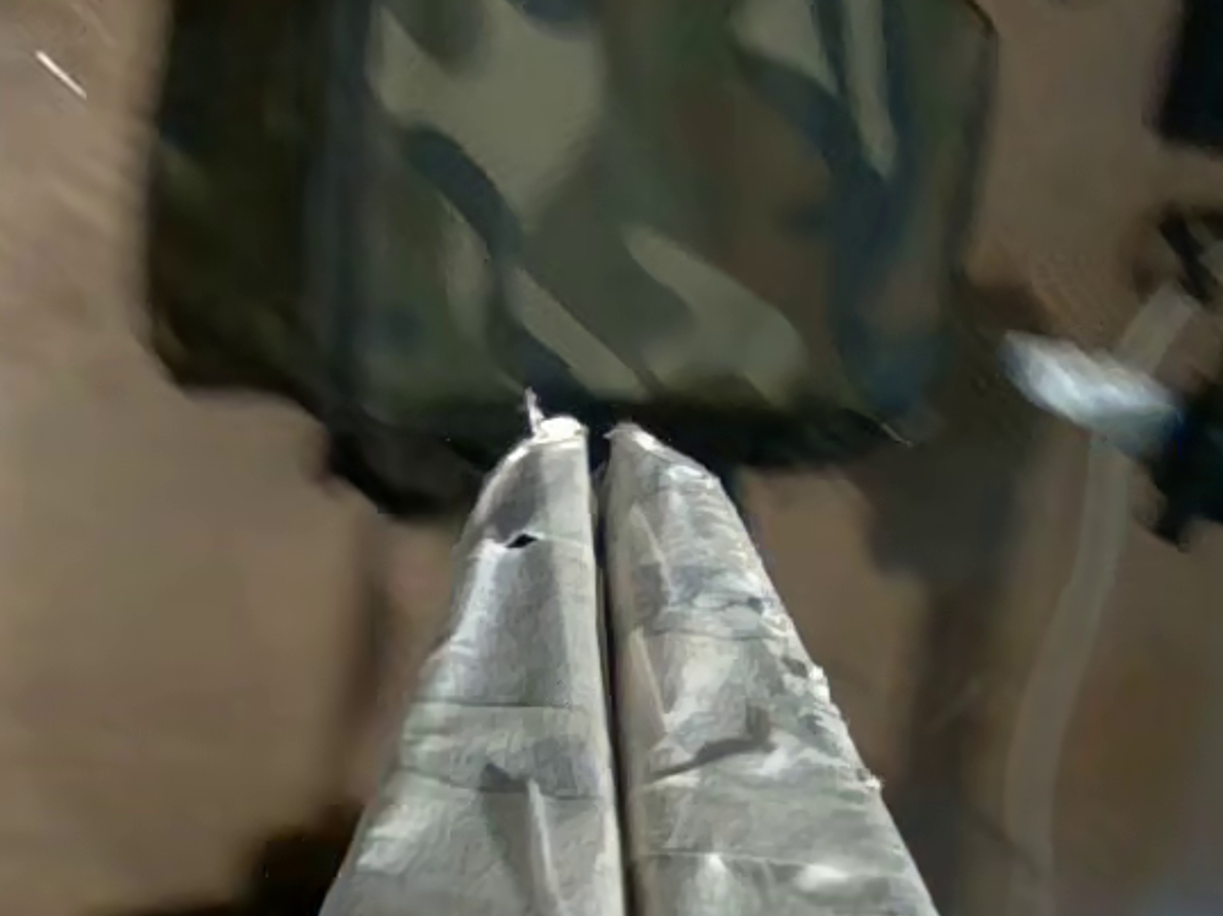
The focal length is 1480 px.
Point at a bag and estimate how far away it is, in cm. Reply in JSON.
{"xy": [576, 126], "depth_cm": 54.9}
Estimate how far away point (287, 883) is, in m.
0.743
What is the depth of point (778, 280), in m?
0.614
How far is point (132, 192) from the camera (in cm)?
64.6
